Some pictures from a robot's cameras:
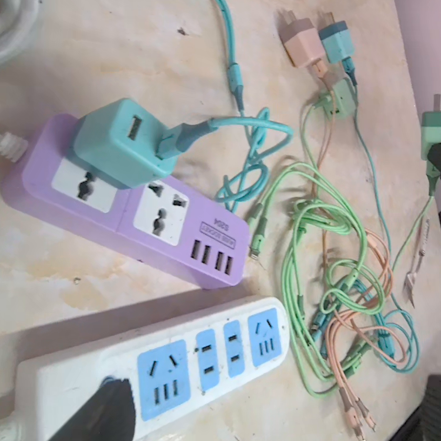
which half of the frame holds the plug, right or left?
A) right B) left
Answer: B) left
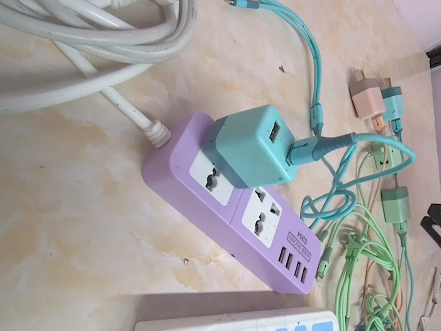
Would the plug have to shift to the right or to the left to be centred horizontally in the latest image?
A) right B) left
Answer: B) left
